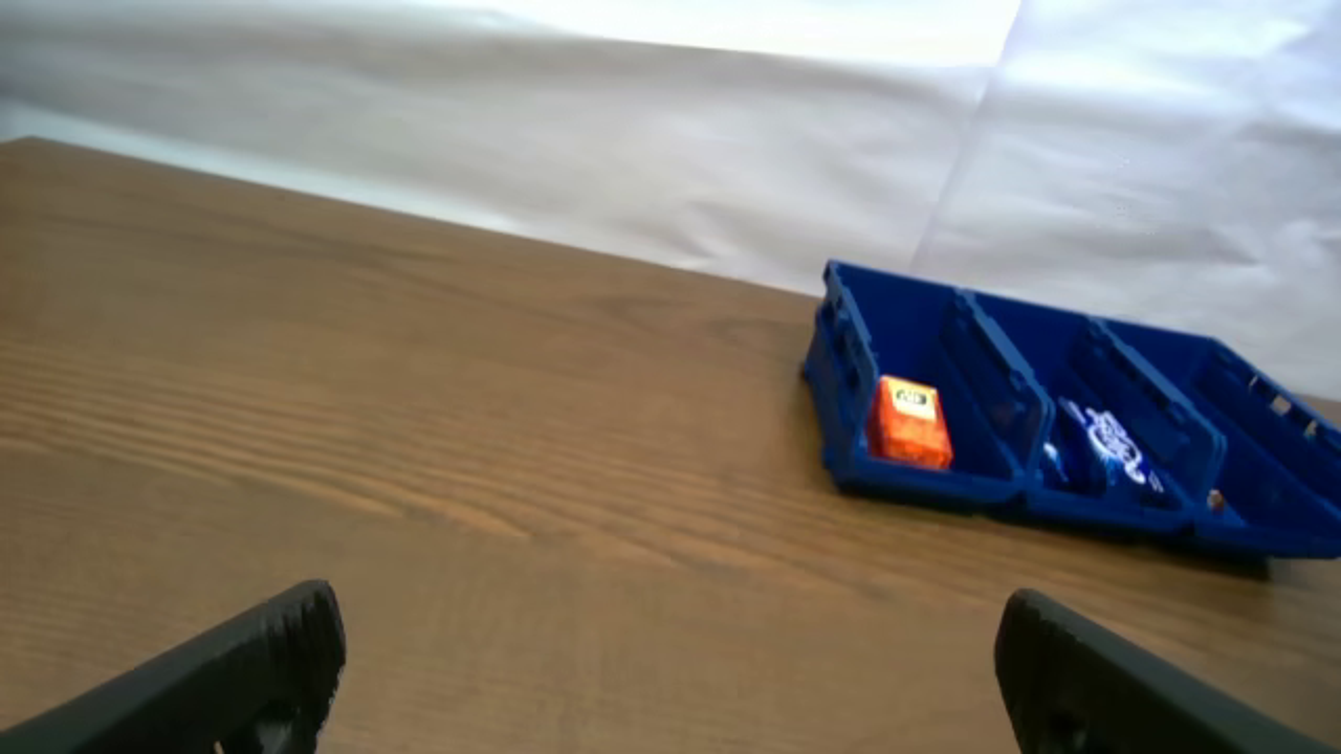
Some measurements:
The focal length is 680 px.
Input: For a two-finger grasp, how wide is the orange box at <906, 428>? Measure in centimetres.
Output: roughly 4.2 cm
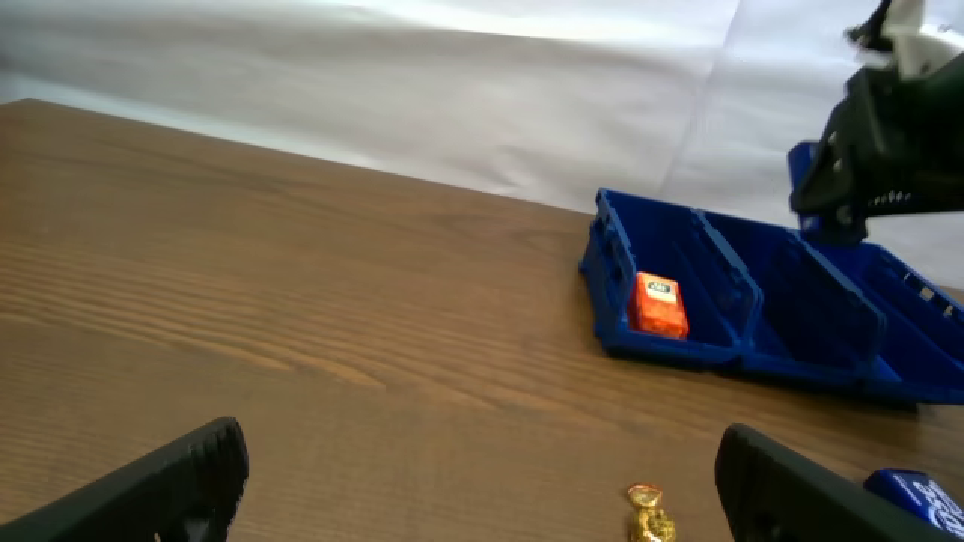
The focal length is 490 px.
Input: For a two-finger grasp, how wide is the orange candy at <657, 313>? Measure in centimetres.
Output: roughly 4.2 cm
